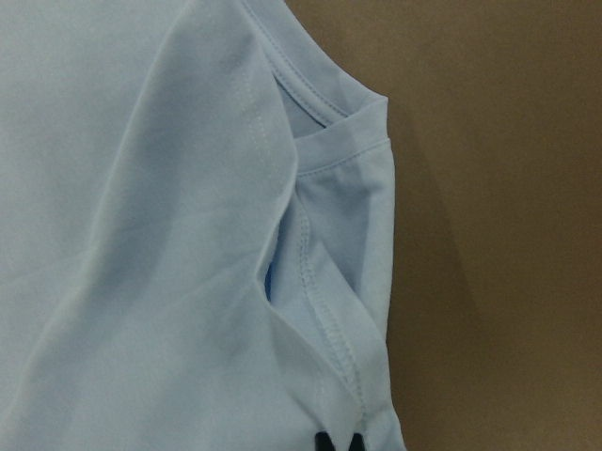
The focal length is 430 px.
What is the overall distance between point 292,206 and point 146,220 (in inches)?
2.72

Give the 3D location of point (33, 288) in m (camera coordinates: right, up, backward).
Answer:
(-0.132, -0.032, -0.212)

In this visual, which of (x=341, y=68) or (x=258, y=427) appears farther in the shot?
(x=341, y=68)

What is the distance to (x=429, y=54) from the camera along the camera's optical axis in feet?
0.645

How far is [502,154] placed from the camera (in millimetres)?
194

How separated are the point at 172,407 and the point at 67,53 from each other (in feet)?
0.582

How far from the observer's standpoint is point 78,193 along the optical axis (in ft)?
0.699

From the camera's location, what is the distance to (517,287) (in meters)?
0.195

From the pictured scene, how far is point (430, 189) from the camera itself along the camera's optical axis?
0.198 metres

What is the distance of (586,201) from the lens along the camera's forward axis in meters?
0.189

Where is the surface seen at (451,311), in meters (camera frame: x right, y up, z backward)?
(0.068, -0.040, -0.199)

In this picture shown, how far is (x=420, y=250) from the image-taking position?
0.654 feet

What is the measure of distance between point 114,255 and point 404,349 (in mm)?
142

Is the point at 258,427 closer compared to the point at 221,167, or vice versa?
the point at 258,427

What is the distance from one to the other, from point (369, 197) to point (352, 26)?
0.264 feet

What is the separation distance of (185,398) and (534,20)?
0.749ft

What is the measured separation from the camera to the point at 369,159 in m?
0.196

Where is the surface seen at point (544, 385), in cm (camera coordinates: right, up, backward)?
(10.8, -7.2, -19.3)

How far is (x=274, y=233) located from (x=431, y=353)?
9.1 cm

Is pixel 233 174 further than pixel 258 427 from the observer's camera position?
Yes

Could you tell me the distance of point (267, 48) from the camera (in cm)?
20.2
